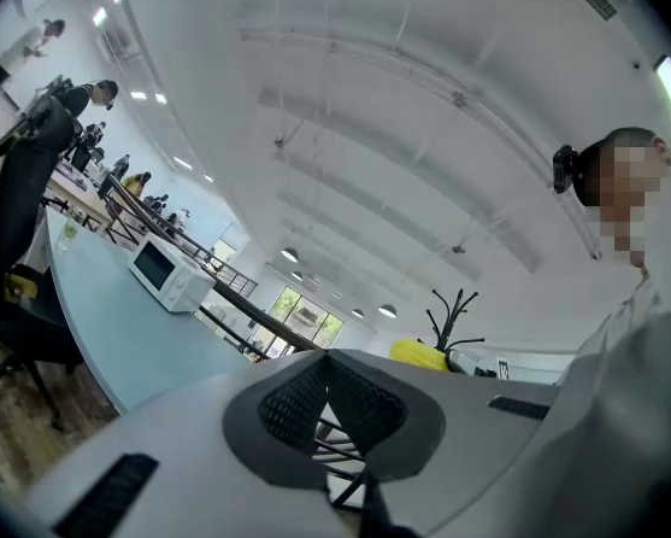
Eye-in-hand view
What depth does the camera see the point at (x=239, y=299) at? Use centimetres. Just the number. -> 110.6
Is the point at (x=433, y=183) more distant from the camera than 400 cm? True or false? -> false
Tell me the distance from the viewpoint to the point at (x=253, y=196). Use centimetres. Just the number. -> 424.5
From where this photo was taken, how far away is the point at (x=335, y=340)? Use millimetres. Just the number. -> 7323
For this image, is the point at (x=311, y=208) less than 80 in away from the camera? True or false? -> false
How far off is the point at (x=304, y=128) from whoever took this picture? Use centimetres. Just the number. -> 267.0
